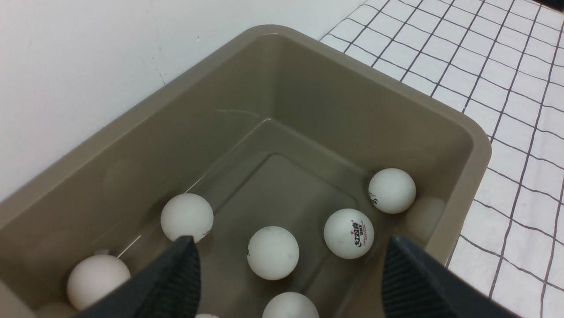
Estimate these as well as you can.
Check whether the width of the table tennis ball at (273, 251) is under 1 in.
No
I'd like to know which is nearer the camera: the box at (269, 133) or the table tennis ball at (273, 251).
The table tennis ball
Work out how far the box at (269, 133) is from the table tennis ball at (273, 251). Round it.
6 in
